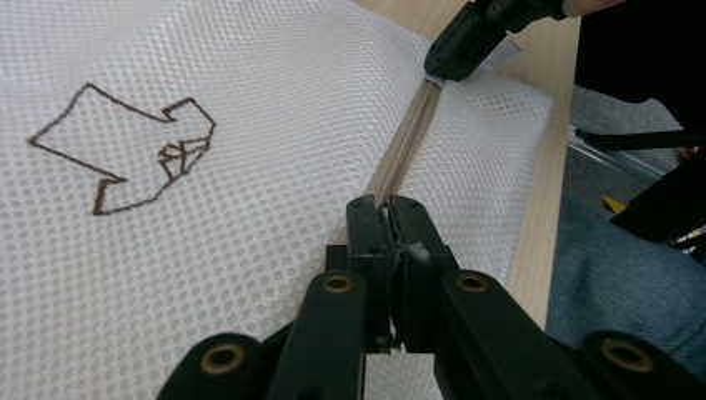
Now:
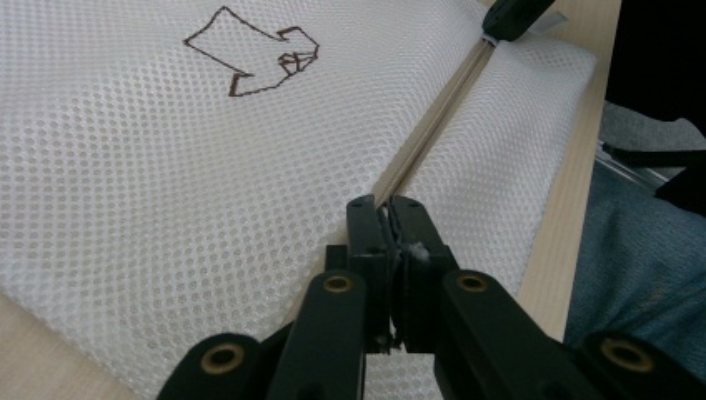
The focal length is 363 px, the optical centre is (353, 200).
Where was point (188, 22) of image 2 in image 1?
[38, 110]
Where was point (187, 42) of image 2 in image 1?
[33, 142]
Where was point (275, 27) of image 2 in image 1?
[159, 103]
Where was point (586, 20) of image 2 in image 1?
[544, 42]
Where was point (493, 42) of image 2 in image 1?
[439, 83]
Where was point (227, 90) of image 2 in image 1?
[90, 207]
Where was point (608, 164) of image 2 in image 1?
[582, 149]
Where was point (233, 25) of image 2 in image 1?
[102, 108]
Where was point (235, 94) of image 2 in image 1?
[101, 211]
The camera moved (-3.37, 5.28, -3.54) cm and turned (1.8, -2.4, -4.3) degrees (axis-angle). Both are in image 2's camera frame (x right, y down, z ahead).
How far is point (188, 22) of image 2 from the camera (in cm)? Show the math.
Same point in image 1: (38, 110)
Lens distortion: small
Corrected for the turn = (38, 110) rotated by (-1.8, 2.4, 4.3) degrees = (73, 103)
Shift in x = 73 - 188 = -115 px
Pixels from centre = 73 - 353 = -280 px
Depth = (focal length * move right - pixels from centre * move ahead) / shift = (363 * (-3.37) - (-280) * (-3.54)) / (-115) = (-1223.31 - 991.2) / (-115) = -2214.51 / (-115) = 19.3 cm
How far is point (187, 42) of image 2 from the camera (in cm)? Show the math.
Same point in image 1: (33, 142)
Lens distortion: small
Corrected for the turn = (33, 142) rotated by (-1.8, 2.4, 4.3) degrees = (65, 133)
Shift in x = 65 - 187 = -122 px
Pixels from centre = 65 - 353 = -288 px
Depth = (focal length * move right - pixels from centre * move ahead) / shift = (363 * (-3.37) - (-288) * (-3.54)) / (-122) = (-1223.31 - 1019.52) / (-122) = -2242.83 / (-122) = 18.4 cm
